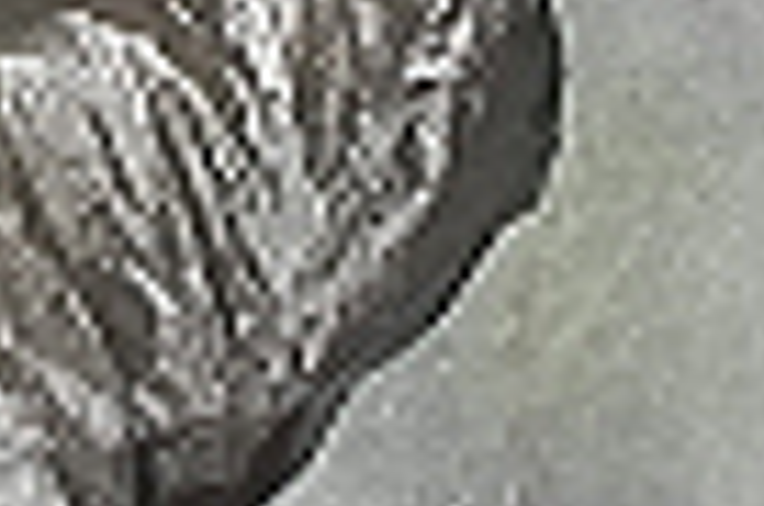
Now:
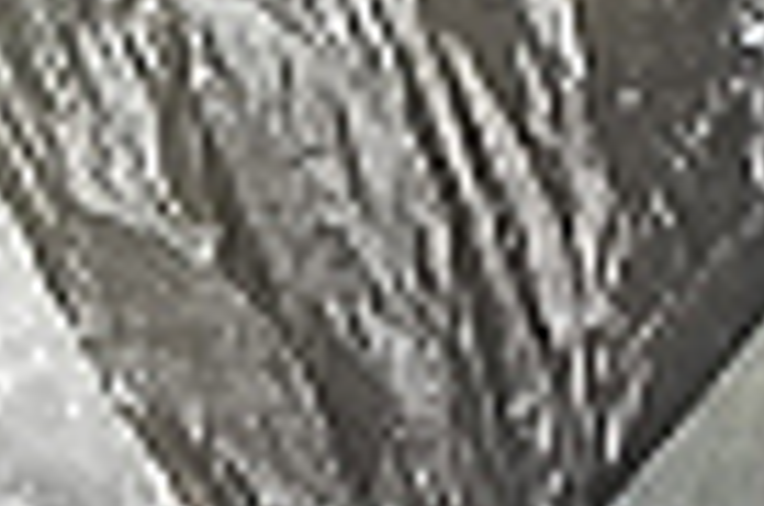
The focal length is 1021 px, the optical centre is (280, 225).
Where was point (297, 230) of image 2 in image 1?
[77, 209]
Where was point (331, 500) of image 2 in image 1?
[104, 387]
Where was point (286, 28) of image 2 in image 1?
[66, 76]
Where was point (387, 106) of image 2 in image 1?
[140, 128]
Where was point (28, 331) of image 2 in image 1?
out of view
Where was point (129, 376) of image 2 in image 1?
out of view
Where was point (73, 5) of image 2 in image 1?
out of view
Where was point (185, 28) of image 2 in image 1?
out of view
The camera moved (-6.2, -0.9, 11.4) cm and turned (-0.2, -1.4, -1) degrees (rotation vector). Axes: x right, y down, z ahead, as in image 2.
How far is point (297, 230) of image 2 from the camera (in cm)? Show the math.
In image 1: (77, 209)
Lens distortion: small
Corrected for the turn = (77, 209) rotated by (0.2, 1.4, 1) degrees = (103, 202)
Disparity in x = 103 − 297 = -194 px
Pixels from centre = 103 − 280 = -177 px
Depth = (focal length × move right − pixels from centre × move ahead) ÷ disparity = (1021 × (-6.2) − (-177) × 11.4) ÷ (-194) = (-6330.2 − (-2017.8)) ÷ (-194) = -4312.4 ÷ (-194) = 22.2 cm
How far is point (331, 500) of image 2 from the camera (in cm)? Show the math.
In image 1: (104, 387)
Lens distortion: small
Corrected for the turn = (104, 387) rotated by (0.2, 1.4, 1) degrees = (127, 380)
Disparity in x = 127 − 331 = -204 px
Pixels from centre = 127 − 280 = -153 px
Depth = (focal length × move right − pixels from centre × move ahead) ÷ disparity = (1021 × (-6.2) − (-153) × 11.4) ÷ (-204) = (-6330.2 − (-1744.2)) ÷ (-204) = -4586 ÷ (-204) = 22.5 cm
